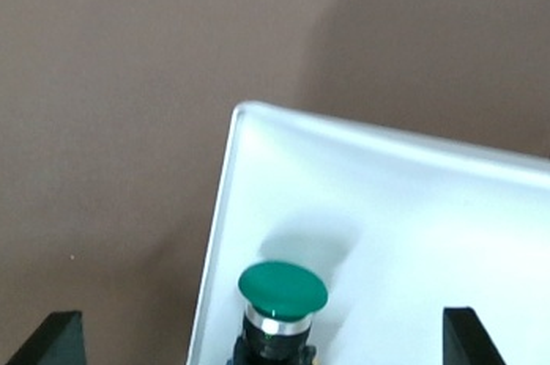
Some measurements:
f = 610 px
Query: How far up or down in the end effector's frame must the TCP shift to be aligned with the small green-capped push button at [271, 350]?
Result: down: 4.7 centimeters
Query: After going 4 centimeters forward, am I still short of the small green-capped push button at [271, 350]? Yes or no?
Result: yes
